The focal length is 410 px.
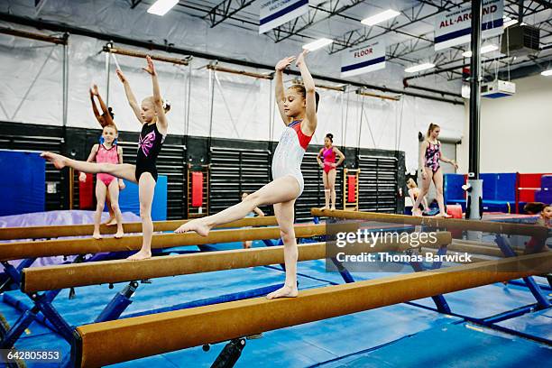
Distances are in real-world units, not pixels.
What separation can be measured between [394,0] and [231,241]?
9937 mm

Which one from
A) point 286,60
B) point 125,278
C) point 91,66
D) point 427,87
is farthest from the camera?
point 427,87

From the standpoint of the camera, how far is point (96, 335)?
177cm

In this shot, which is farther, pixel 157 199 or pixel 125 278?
pixel 157 199

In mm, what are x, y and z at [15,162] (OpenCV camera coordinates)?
(-5121, -417, 8031)

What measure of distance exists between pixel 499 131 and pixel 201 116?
1373 centimetres

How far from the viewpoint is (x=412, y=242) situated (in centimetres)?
501

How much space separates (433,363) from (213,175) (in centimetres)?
965

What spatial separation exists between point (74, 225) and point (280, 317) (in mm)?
3351

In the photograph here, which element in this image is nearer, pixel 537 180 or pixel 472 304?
pixel 472 304

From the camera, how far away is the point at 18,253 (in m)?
3.48

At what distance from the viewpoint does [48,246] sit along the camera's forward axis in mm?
3625

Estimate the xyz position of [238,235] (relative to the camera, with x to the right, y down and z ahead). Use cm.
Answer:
(-45, 62, 486)

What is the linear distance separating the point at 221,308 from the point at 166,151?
10.0 meters

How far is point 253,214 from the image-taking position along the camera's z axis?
953 cm

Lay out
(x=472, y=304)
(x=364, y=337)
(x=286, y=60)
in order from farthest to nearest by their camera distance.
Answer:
(x=472, y=304)
(x=364, y=337)
(x=286, y=60)

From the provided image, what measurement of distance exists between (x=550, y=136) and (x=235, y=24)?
13.3 meters

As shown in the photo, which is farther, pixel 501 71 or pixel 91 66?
pixel 501 71

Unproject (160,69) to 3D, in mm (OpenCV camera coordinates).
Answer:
(-3259, -3234, 11477)

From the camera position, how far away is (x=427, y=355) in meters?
3.46

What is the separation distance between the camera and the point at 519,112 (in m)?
17.6

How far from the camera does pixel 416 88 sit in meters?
17.5

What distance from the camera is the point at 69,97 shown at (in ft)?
33.4
